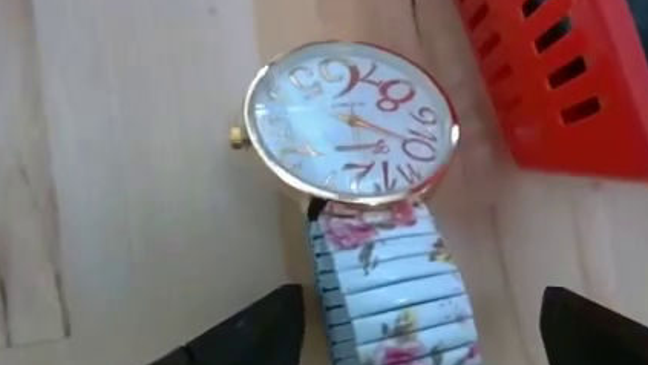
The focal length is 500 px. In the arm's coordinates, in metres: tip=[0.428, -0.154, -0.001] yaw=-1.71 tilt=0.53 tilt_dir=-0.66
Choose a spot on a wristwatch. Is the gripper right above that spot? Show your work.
Wristwatch: pixel (374, 235)
Spot straight below the gripper: (423, 305)
Gap right in the image ≈ -0.018 m
Gap up in the image ≈ 0.014 m
Image right, in the arm's axes = (cos(yaw), sin(yaw)) = (cos(-1.71), sin(-1.71)) = (-0.139, -0.990)
Image up, in the arm's axes = (-sin(yaw), cos(yaw)) = (0.990, -0.139)
Move = gap right × image right + gap up × image up = -0.018 × (-0.139, -0.990) + 0.014 × (0.990, -0.139) = (0.016, 0.016) m
New position = tip + move = (0.428, -0.154) + (0.016, 0.016) = (0.444, -0.138) m
Length of the move = √(0.016² + 0.016²) = 0.023 m
Lined up (within 0.02 m)? 0.023 ≥ 0.02, so no
